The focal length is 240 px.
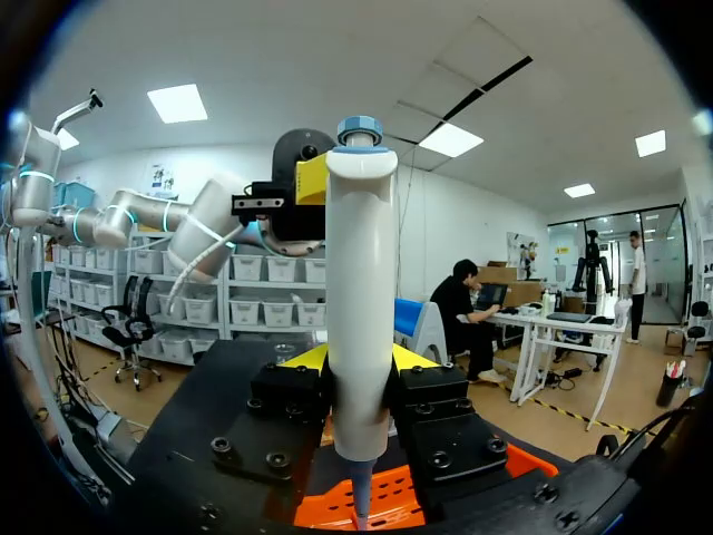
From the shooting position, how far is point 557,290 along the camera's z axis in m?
2.844

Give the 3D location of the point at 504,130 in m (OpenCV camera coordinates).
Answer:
(1.602, -1.450, 1.987)

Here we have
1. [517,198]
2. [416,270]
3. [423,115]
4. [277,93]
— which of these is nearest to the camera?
[277,93]

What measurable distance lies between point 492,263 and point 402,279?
181.8cm

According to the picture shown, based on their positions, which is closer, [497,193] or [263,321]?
[263,321]

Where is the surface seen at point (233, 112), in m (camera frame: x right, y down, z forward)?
(-1.331, -1.543, 1.821)

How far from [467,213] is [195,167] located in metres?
4.046

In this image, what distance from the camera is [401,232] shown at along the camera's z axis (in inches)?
121.80

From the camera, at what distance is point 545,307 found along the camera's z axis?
1401 mm

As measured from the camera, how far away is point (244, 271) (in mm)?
1959

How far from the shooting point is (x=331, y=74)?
4.821 ft

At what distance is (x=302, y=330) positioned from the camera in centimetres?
212.2

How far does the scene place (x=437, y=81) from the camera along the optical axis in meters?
1.476

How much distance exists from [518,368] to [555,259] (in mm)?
4074

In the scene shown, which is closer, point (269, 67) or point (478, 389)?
point (269, 67)

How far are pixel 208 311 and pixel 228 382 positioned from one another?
5.361 feet

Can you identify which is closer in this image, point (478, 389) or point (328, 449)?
point (328, 449)

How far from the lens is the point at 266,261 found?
210.9 centimetres

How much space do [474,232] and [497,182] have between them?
1008 millimetres

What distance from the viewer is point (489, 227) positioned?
372.4cm

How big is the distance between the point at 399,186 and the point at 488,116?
1.590 metres

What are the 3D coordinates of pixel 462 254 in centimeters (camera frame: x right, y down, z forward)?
(159.4, -8.9, 345.6)

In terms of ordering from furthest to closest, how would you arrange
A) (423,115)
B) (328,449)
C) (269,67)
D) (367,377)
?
1. (423,115)
2. (269,67)
3. (328,449)
4. (367,377)
